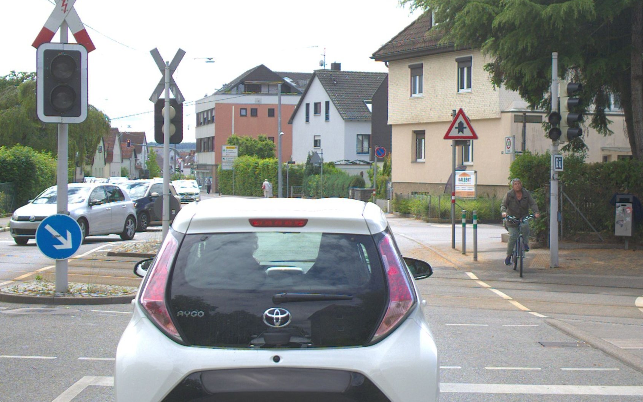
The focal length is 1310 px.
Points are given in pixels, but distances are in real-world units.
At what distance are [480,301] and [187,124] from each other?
1225 centimetres

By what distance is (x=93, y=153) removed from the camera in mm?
74702

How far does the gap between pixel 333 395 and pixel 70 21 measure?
1160 cm

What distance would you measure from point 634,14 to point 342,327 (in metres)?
22.7

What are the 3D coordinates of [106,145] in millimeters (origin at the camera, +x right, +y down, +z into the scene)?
(-12251, -3125, 74193)

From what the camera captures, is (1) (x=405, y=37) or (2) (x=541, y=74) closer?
(2) (x=541, y=74)

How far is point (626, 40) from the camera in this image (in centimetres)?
2795

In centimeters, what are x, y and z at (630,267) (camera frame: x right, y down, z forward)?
(587, 125, 2480)

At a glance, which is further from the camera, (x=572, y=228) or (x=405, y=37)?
(x=405, y=37)

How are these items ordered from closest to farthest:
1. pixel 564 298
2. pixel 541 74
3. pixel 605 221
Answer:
pixel 564 298
pixel 541 74
pixel 605 221

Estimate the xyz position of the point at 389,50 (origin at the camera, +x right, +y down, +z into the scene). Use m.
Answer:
(3.01, -6.64, 57.89)

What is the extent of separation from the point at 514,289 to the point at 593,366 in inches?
368

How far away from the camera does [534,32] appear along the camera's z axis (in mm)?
25272

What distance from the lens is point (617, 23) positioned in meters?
27.6

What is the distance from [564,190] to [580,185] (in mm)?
683

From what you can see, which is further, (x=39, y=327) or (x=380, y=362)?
(x=39, y=327)

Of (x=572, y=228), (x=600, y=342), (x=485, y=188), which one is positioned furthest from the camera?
(x=485, y=188)

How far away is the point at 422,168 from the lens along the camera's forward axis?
56.5 metres

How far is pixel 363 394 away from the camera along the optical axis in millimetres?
6132

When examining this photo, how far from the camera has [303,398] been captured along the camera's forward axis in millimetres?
6096

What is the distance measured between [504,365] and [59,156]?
1896 inches

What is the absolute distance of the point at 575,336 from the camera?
14635mm

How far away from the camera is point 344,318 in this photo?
6151mm
